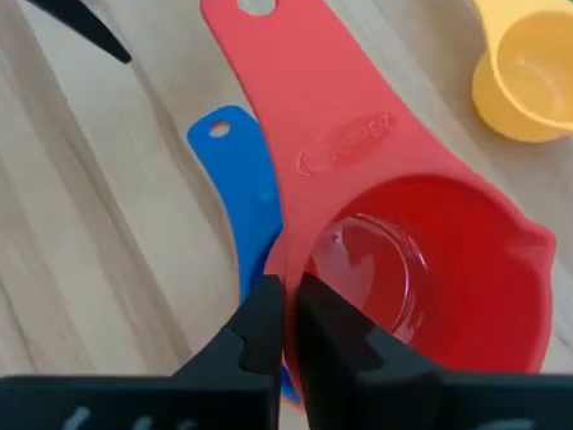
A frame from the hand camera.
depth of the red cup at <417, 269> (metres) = 0.133
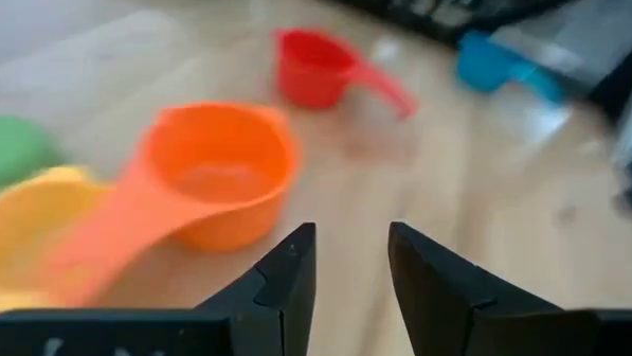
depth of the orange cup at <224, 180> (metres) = 0.232
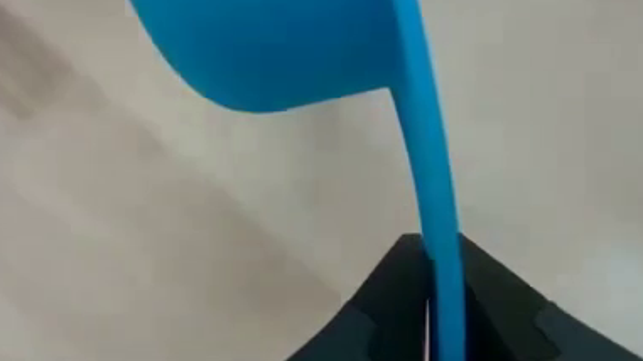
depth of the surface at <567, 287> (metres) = 0.188
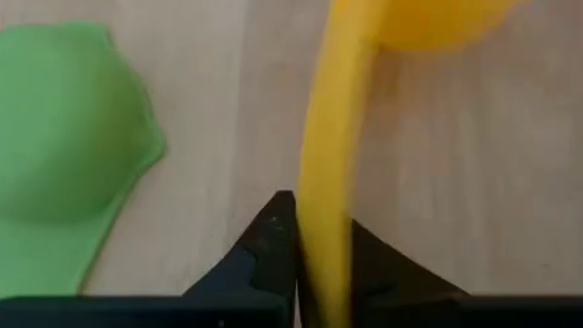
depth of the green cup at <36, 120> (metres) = 0.098
